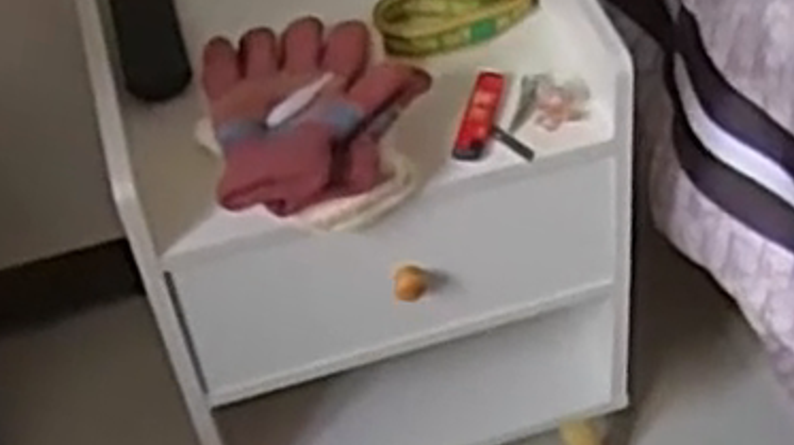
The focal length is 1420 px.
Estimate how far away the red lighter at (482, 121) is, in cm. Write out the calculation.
Edges: (494, 71), (467, 161)
True size ≈ 6.2 cm
Apparent size = √((494 − 467)² + (161 − 71)²) = 94 px
Distance from the camera = focal length × true size ÷ apparent size = 1420 × 6.2 ÷ 94 = 93.7 cm
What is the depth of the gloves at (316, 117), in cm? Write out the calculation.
Edges: (200, 86), (430, 86)
True size ≈ 14.6 cm
Apparent size = 430 − 200 = 230 px
Distance from the camera = focal length × true size ÷ apparent size = 1420 × 14.6 ÷ 230 = 90.1 cm
